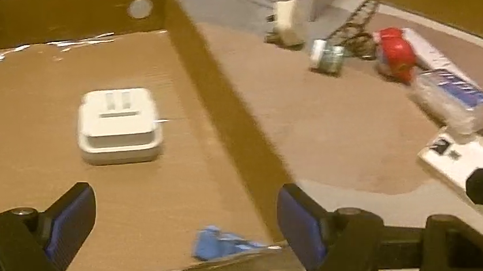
In this wrist photo, which way must the white plug adapter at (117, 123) be shifted sideways to sit at the horizontal centre?
=> Right.
Assess: is the white plug adapter narrow enough for a finger spread of 1 in? (Y/N)
=> N.
